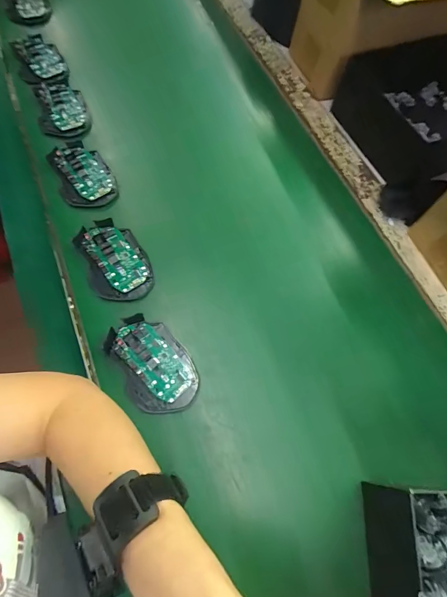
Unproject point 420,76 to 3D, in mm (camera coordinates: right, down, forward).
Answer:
(334, -376, 581)

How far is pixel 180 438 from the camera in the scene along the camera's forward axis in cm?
36.3

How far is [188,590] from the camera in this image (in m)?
0.17

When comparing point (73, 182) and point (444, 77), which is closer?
point (73, 182)

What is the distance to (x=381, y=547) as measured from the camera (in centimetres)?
34.9

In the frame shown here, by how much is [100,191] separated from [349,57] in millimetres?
427

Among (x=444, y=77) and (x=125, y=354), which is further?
(x=444, y=77)

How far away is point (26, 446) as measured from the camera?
0.25 metres

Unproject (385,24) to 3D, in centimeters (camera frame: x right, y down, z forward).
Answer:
(21.9, -37.1, 46.4)

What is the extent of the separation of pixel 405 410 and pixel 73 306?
1.543 feet

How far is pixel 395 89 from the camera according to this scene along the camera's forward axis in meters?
0.59

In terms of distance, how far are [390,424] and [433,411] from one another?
0.06 m

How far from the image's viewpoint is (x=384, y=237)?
1.562ft

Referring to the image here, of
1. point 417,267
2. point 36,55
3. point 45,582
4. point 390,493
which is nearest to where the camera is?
point 45,582

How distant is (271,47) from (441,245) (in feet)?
1.61

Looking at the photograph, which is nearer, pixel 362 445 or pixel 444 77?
pixel 362 445

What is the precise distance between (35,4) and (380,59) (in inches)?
29.45

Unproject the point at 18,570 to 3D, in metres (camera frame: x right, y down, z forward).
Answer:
(-0.134, 0.177, 0.222)

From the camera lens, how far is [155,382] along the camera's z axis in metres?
0.37

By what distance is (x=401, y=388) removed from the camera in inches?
19.68

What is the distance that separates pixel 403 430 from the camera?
475 millimetres

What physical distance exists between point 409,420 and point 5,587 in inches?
18.57

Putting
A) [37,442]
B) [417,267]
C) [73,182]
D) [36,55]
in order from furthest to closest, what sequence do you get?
[36,55] → [73,182] → [417,267] → [37,442]
